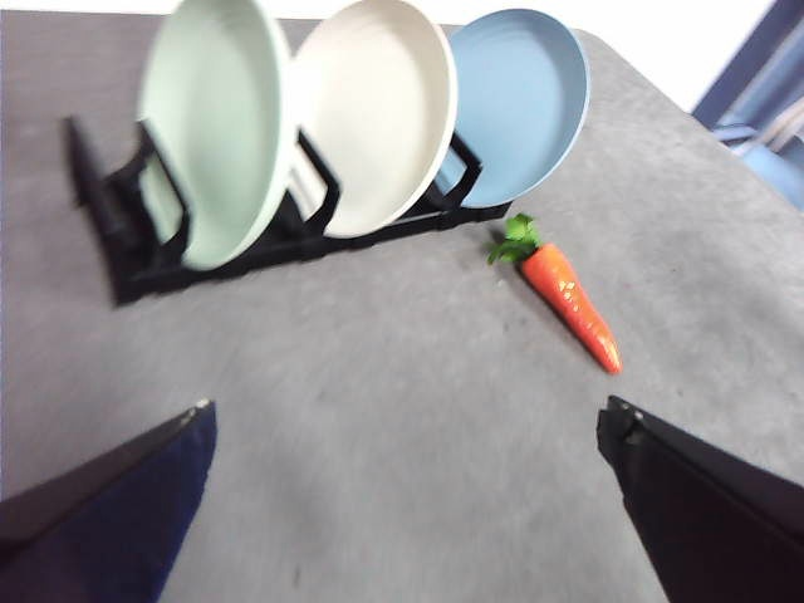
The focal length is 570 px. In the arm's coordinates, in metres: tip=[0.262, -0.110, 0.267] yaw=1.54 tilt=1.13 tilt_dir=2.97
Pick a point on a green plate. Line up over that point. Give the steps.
Green plate: pixel (212, 127)
Spot straight below the gripper: below the picture
Gap right in the picture ≈ -0.116 m
Gap up in the picture ≈ 0.338 m
Picture right, in the arm's axes = (cos(yaw), sin(yaw)) = (cos(1.54), sin(1.54)) = (0.031, 1.000)
Picture up, in the arm's axes = (-sin(yaw), cos(yaw)) = (-1.000, 0.031)
Move = gap right × picture right + gap up × picture up = -0.116 × (0.031, 1.000) + 0.338 × (-1.000, 0.031) = (-0.342, -0.106) m
Target = tip + move = (0.262, -0.110) + (-0.342, -0.106) = (-0.080, -0.216) m
Distance to move = √((-0.342)² + (-0.106)²) = 0.358 m
Lined up before the move (within 0.02 m)? 0.358 ≥ 0.02, so no
